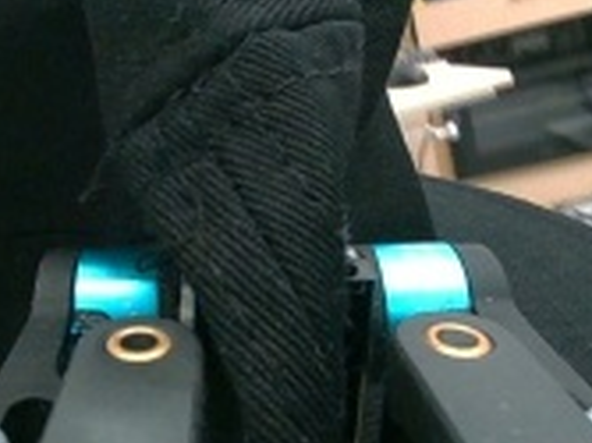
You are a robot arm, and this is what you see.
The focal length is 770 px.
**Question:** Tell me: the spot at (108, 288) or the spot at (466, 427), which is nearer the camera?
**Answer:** spot at (466, 427)

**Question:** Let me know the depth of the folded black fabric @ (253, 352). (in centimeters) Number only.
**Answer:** 7.9

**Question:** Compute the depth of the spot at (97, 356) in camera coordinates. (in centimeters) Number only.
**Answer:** 7.1

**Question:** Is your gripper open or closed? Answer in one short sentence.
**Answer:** My gripper looks open, with its two sides apart.

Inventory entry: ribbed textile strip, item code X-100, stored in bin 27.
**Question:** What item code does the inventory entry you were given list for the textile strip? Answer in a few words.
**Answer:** Item code X-100

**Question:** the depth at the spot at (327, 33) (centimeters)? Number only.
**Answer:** 8.6

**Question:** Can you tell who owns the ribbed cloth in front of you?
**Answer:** No, I can't tell its owner.

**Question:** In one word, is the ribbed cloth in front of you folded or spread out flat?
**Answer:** Folded

